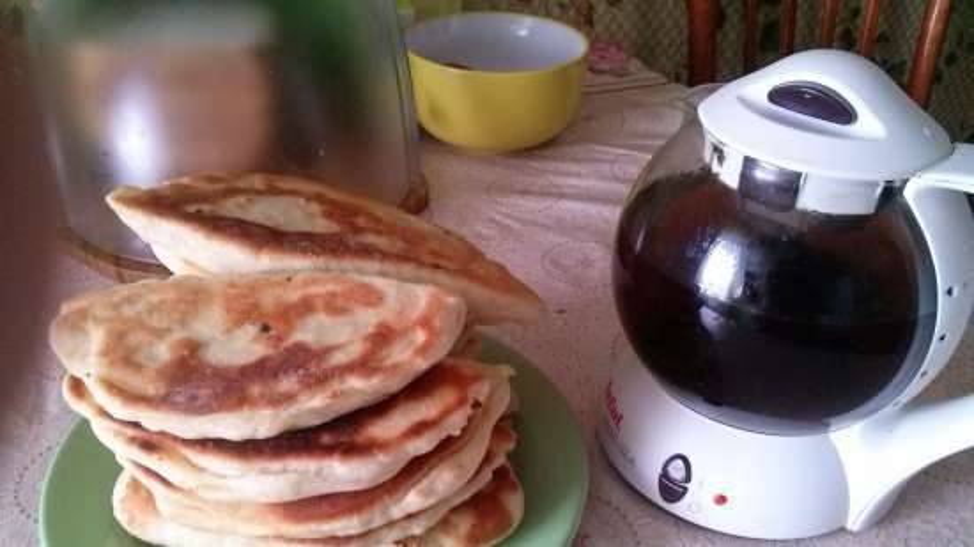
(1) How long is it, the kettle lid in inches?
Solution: Roughly 4.3 in at its longest.
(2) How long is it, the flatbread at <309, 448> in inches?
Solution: Roughly 6.5 in at its longest.
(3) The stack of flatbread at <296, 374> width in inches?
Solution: The stack of flatbread at <296, 374>: about 7.9 in.
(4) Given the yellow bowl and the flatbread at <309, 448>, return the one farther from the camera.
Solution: The yellow bowl is farther.
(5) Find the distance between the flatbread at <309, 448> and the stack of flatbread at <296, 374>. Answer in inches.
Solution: roughly 1.3 in
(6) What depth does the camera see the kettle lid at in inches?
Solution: Maybe 24.0 in.
